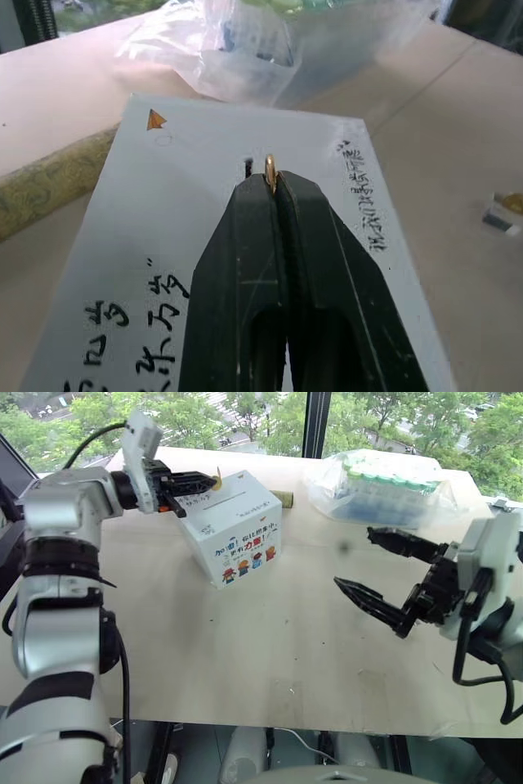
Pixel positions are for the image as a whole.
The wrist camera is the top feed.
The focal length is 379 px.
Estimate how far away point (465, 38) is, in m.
0.639
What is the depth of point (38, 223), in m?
0.274
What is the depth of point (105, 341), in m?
0.095
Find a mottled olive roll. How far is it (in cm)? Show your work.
Pixel: (8, 205)
Opposite edges: (7, 174), (33, 222)
Size in the image = √((33 − 7)² + (222 − 174)²) = 55 px
Real size ≈ 3.9 cm
Distance from the camera = focal length × real size ÷ size in the image = 379 × 3.9 ÷ 55 = 26.9 cm
